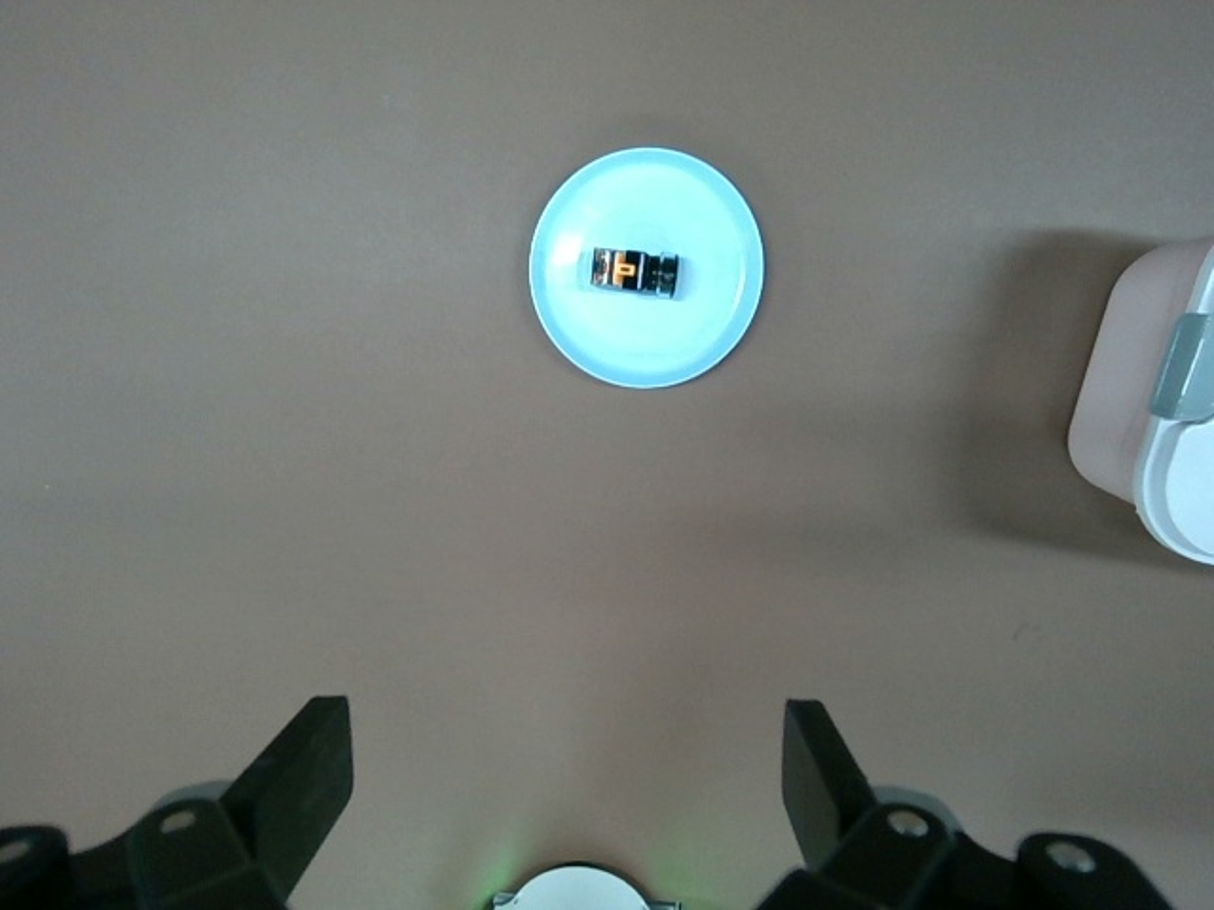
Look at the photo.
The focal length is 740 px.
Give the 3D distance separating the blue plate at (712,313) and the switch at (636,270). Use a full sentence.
The switch lies at a distance from the blue plate of about 2.9 in.
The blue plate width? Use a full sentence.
For the blue plate, the width is 7.3 in.
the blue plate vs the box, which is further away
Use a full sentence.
For the blue plate versus the box, the deeper object is the blue plate.
